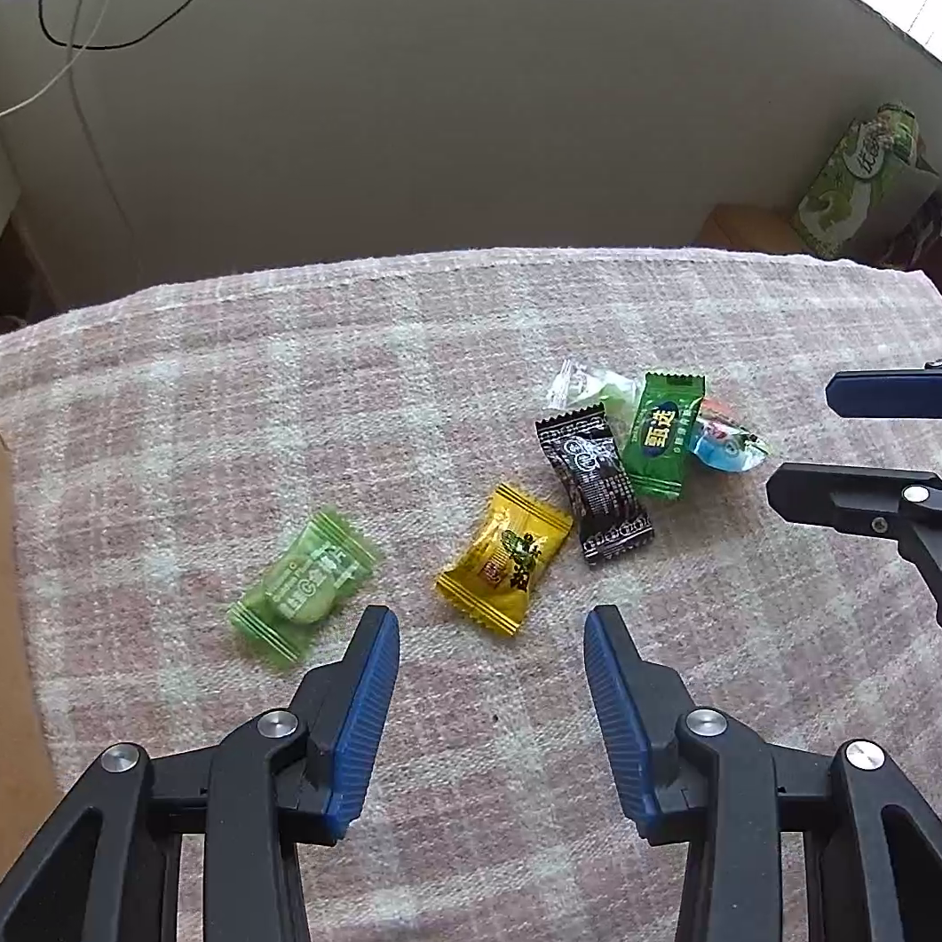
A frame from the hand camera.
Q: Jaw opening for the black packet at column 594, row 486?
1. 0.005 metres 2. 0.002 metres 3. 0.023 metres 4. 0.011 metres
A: 3.
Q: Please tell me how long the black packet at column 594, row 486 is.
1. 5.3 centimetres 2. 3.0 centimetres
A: 1.
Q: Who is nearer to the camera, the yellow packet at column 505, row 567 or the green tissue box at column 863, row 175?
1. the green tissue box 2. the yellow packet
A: 2.
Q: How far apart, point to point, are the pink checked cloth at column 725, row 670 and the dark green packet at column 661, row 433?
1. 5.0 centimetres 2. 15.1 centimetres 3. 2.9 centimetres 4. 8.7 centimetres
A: 4.
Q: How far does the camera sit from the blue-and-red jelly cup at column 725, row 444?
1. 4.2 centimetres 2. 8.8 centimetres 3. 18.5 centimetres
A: 3.
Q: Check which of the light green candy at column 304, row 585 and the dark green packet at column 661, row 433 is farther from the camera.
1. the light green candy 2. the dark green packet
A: 2.
